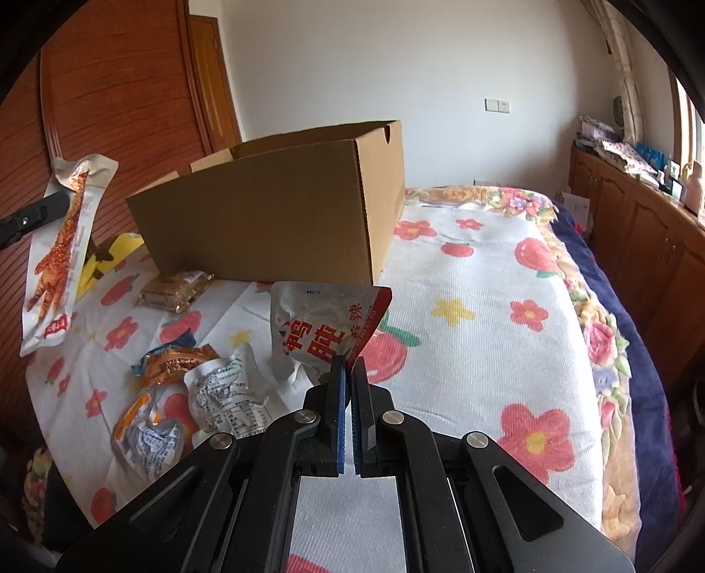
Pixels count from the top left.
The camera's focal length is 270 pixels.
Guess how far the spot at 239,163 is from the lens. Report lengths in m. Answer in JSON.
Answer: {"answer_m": 0.178}
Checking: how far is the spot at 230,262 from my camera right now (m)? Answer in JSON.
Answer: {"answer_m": 0.253}
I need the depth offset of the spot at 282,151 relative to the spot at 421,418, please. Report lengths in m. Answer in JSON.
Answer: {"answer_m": 0.034}
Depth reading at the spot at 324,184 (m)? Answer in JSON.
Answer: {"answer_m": 0.174}
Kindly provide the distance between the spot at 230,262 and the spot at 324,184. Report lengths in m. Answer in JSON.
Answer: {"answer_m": 0.135}
